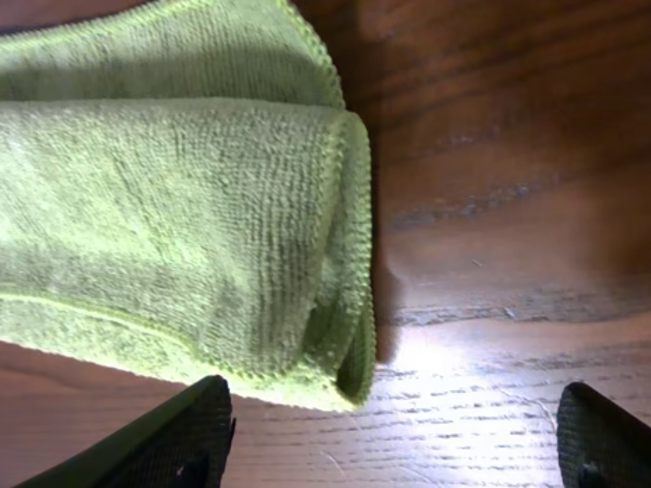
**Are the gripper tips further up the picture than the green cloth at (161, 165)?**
no

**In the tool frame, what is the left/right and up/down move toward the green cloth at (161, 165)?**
left by 5.9 cm and up by 4.3 cm

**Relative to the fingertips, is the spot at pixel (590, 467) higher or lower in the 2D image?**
lower

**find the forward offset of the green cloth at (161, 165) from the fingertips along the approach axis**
4.2 cm

